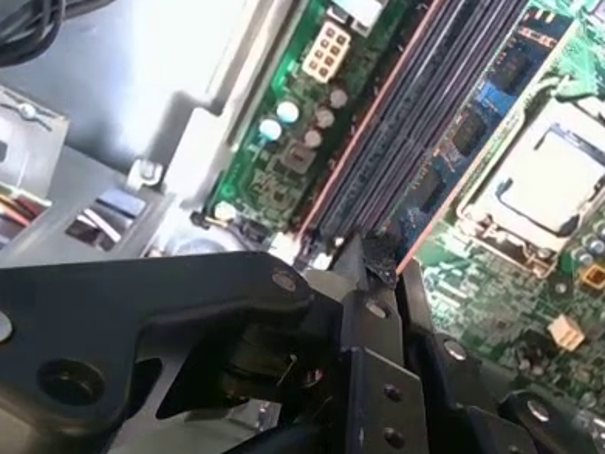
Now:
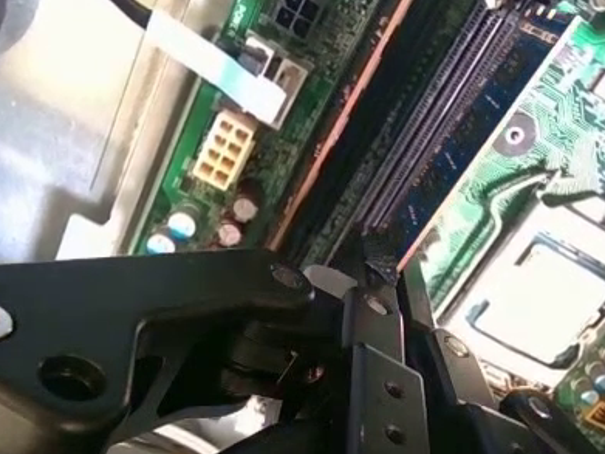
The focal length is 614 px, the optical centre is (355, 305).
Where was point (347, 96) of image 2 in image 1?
[421, 10]
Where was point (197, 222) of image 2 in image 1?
[299, 110]
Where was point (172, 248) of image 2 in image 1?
[279, 132]
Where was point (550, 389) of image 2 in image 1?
[555, 254]
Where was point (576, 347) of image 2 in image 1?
[576, 218]
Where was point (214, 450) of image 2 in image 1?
hidden
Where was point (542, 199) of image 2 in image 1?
[554, 97]
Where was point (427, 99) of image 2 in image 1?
[476, 16]
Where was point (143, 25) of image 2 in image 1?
out of view
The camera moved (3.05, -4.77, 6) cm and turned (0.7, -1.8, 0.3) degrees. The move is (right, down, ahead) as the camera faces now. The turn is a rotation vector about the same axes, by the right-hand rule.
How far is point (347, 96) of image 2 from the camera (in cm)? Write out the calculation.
Same point in image 1: (421, 10)
Lens distortion: small
Without the rotation = (421, 10) rotated by (-0.7, 1.8, -0.3) degrees = (439, 18)
Parallax in x = 439 - 347 = 92 px
Pixels from centre = 439 - 355 = 84 px
Depth = (focal length * move right - pixels from centre * move ahead) / parallax = (614 * 3.05 - 84 * 6) / 92 = (1872.7 - 504) / 92 = 1368.7 / 92 = 14.9 cm
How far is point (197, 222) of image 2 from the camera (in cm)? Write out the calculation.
Same point in image 1: (299, 110)
Lens distortion: small
Without the rotation = (299, 110) rotated by (-0.7, 1.8, -0.3) degrees = (318, 119)
Parallax in x = 318 - 197 = 121 px
Pixels from centre = 318 - 355 = -37 px
Depth = (focal length * move right - pixels from centre * move ahead) / parallax = (614 * 3.05 - (-37) * 6) / 121 = (1872.7 - (-222)) / 121 = 2094.7 / 121 = 17.3 cm
